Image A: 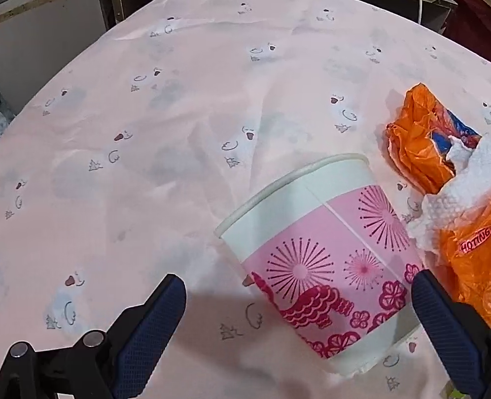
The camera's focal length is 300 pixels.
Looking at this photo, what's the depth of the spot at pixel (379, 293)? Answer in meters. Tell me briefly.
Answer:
0.111m or so.
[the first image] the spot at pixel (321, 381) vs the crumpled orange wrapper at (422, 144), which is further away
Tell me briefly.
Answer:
It would be the crumpled orange wrapper at (422, 144).
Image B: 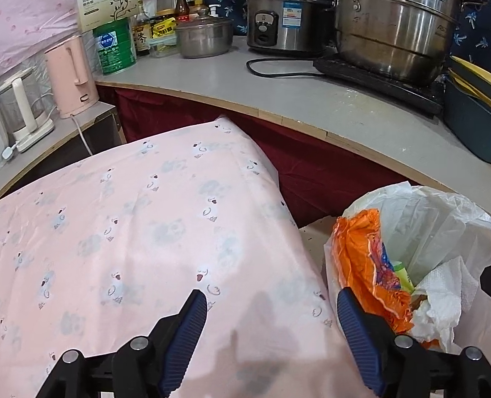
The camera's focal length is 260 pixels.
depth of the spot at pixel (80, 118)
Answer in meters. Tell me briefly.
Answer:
Roughly 0.614m from the viewpoint.
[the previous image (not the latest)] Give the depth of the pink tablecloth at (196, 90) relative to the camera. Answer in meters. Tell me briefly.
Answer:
0.221m, roughly.
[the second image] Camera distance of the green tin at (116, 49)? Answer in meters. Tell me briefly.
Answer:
I'd estimate 0.662m.
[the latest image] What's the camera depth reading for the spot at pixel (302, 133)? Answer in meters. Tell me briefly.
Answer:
Approximately 0.374m.
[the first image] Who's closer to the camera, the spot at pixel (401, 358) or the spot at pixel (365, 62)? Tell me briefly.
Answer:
I'd say the spot at pixel (401, 358).
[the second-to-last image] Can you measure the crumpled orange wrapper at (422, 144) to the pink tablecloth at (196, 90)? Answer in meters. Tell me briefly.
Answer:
Straight line: 0.168m.
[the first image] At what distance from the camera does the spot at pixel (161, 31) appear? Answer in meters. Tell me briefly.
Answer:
Depth: 0.263m.
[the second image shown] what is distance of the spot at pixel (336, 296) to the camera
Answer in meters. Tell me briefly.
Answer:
Maybe 0.179m.
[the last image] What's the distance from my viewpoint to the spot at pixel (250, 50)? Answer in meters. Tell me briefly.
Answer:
Around 0.718m.
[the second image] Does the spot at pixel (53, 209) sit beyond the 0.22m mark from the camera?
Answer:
Yes
